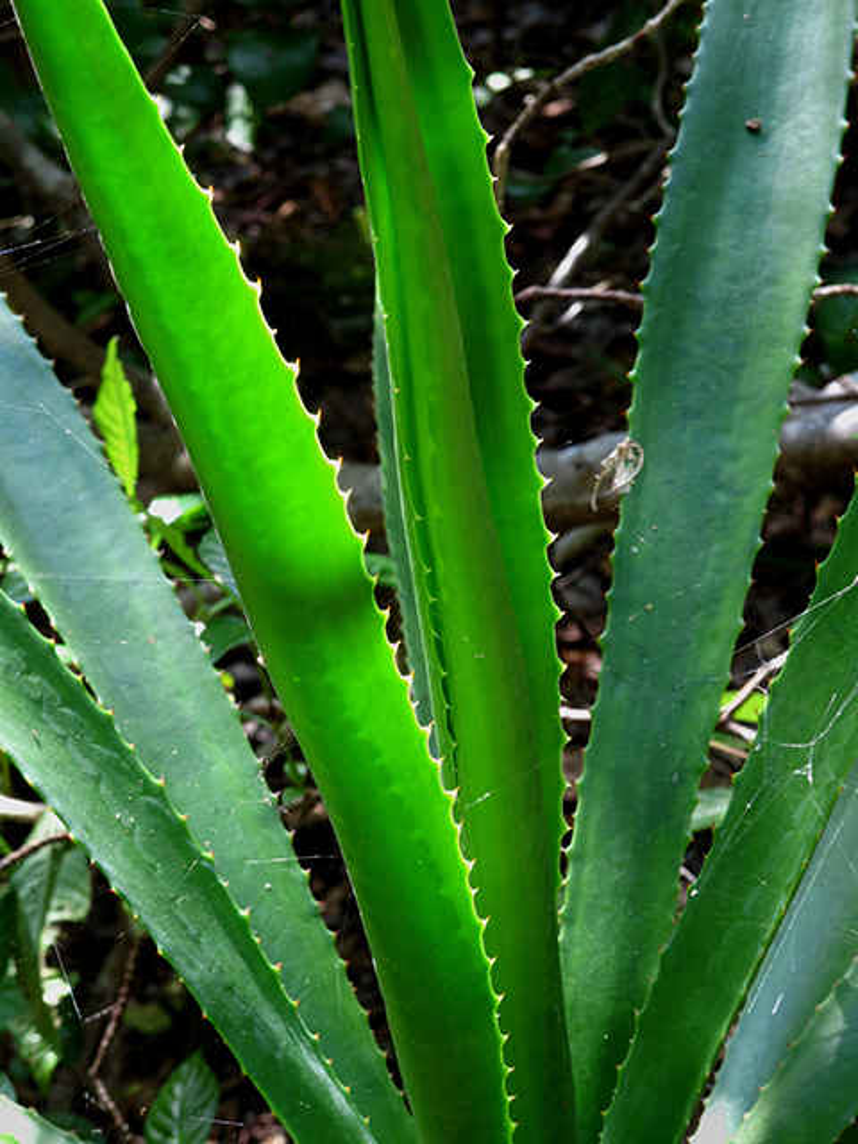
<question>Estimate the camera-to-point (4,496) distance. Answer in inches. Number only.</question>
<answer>34.8</answer>
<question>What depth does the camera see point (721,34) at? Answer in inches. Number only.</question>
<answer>34.8</answer>
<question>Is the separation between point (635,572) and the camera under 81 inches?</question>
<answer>Yes.</answer>
